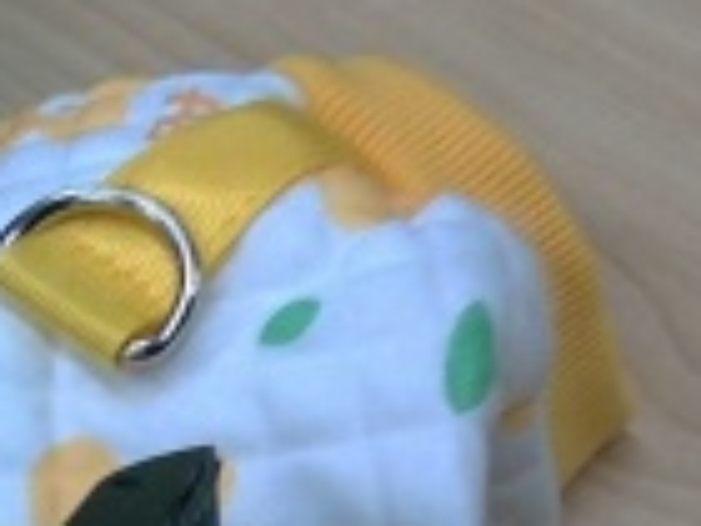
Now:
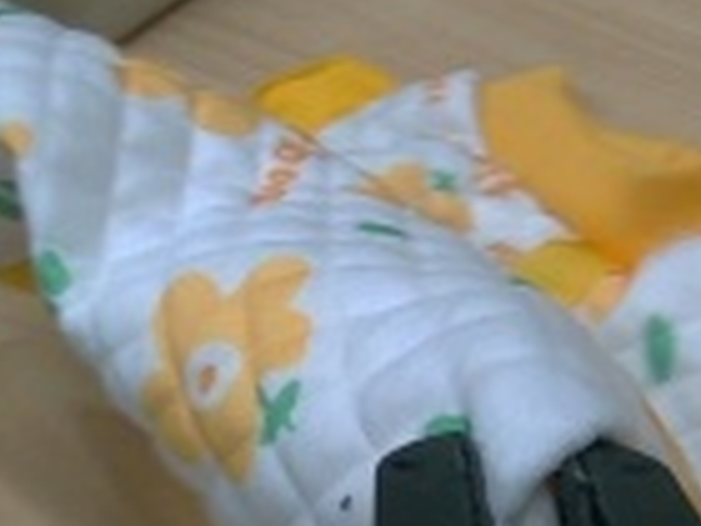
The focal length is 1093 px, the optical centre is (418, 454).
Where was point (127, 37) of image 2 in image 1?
out of view
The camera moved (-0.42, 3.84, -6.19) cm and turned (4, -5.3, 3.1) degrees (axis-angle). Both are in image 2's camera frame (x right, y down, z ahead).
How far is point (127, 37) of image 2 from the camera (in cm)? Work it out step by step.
In image 1: out of view, so can't triangulate
Depth ≈ 38.0 cm
